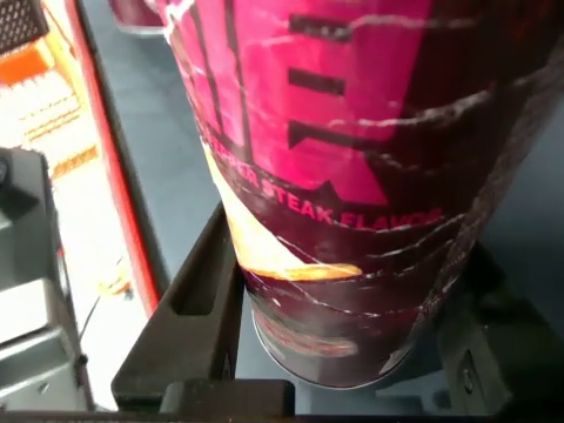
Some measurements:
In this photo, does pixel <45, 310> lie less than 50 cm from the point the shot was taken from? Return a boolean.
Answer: True
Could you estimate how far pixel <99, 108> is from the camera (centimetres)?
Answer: It's 29.0 cm away.
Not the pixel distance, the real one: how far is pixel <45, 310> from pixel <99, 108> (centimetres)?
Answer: That's roughly 17.8 cm.
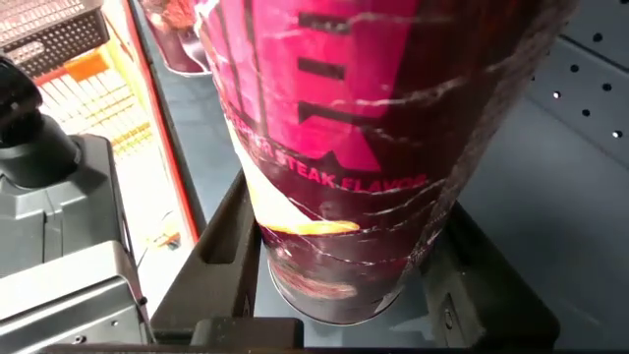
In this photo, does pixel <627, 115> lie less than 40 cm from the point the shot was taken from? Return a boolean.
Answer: True
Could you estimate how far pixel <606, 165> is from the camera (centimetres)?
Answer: It's 23.3 cm away.
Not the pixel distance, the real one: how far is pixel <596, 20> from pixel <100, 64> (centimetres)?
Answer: That's roughly 75.6 cm.
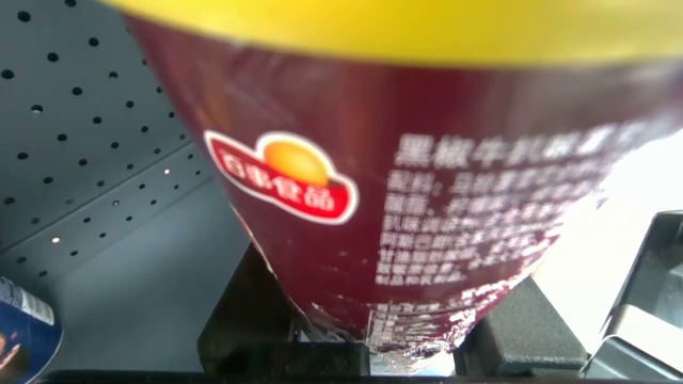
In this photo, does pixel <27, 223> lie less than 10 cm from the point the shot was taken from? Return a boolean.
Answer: False
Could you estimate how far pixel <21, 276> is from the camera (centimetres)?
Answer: It's 25.2 cm away.
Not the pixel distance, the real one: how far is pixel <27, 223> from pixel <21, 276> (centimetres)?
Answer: That's roughly 4.4 cm.
